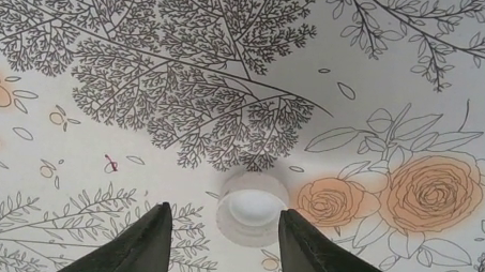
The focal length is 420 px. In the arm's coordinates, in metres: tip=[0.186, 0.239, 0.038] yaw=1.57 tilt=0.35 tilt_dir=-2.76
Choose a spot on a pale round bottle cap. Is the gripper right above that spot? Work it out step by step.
Pale round bottle cap: pixel (252, 208)
Where the gripper would land: (234, 172)
Error right in the image ≈ 0.008 m
Error up in the image ≈ -0.018 m
Image right, in the arm's axes = (cos(yaw), sin(yaw)) = (cos(1.57), sin(1.57)) = (0.001, 1.000)
Image up, in the arm's axes = (-sin(yaw), cos(yaw)) = (-1.000, 0.001)
Move = error right × image right + error up × image up = 0.008 × (0.001, 1.000) + (-0.018) × (-1.000, 0.001) = (0.018, 0.008) m
Target = tip + move = (0.186, 0.239) + (0.018, 0.008) = (0.204, 0.247) m
Distance to move = √(0.018² + 0.008²) = 0.01970 m
Lined up (within 0.02 m)? 0.01970 < 0.02, so yes
